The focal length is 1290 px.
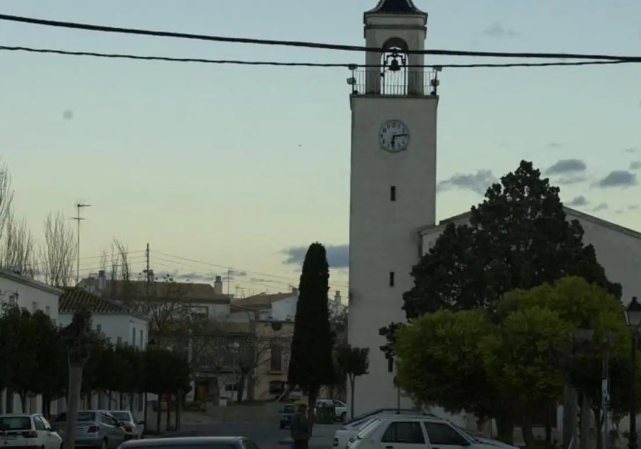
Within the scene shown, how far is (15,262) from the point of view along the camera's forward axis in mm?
70250

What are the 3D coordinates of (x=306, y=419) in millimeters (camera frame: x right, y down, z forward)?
(-343, 4910, 32625)

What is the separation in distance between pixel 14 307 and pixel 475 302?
1753cm

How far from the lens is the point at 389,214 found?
201 feet

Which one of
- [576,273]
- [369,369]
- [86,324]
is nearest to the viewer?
[86,324]

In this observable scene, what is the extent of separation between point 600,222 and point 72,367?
34322mm

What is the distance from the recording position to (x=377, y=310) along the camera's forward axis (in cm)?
6044

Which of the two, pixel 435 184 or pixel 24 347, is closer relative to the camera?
pixel 24 347

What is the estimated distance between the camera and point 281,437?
58188 mm

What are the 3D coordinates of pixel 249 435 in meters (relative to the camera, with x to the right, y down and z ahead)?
(-3.12, 9.31, 57.00)

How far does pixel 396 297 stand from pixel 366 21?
13.1 meters

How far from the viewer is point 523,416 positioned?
4144 cm

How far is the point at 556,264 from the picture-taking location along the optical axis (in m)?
49.5

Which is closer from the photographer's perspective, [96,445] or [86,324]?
[86,324]

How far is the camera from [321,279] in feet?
182

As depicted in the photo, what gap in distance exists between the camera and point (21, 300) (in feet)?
182

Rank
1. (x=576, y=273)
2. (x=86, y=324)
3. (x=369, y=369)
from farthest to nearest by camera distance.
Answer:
(x=369, y=369), (x=576, y=273), (x=86, y=324)

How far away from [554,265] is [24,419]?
904 inches

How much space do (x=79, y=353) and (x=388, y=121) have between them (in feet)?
111

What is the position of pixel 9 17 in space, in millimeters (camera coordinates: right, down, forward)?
(-3164, -2099, 13156)

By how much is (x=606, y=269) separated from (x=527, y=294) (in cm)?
1952

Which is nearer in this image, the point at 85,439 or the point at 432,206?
the point at 85,439

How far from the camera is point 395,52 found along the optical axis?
1823 cm
